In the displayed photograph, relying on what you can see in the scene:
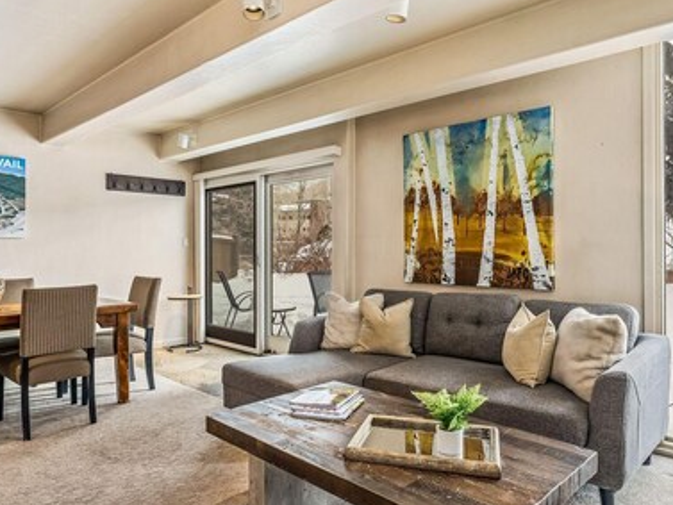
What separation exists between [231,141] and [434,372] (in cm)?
323

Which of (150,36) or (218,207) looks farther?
(218,207)

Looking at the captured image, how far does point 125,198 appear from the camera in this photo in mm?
5930

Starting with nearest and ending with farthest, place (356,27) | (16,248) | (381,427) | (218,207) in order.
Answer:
(381,427) < (356,27) < (16,248) < (218,207)

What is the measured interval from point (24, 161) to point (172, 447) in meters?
3.67

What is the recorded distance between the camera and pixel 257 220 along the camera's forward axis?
5.65 m

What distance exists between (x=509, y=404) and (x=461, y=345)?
89 centimetres

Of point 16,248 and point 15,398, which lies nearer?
point 15,398

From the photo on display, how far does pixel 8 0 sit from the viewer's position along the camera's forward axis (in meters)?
2.85

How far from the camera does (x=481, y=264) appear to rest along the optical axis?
362cm

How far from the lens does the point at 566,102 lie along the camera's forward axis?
3.19 metres

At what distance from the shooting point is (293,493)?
7.21ft

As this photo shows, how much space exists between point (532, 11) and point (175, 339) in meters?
5.22

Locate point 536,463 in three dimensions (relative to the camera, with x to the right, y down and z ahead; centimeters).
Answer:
(68, 71, 172)

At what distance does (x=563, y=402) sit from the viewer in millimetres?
2382

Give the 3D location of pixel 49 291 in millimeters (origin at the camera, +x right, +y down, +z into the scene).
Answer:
(-1832, 251, 3304)

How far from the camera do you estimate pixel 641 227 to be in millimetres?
2895

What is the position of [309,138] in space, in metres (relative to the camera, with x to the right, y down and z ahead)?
(-0.26, -1.12, 5.00)

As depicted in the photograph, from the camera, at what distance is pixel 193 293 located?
6.52m

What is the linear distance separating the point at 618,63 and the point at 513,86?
66 cm

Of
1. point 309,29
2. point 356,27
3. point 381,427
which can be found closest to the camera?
point 381,427

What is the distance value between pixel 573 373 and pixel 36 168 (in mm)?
5273

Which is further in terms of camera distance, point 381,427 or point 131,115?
point 131,115
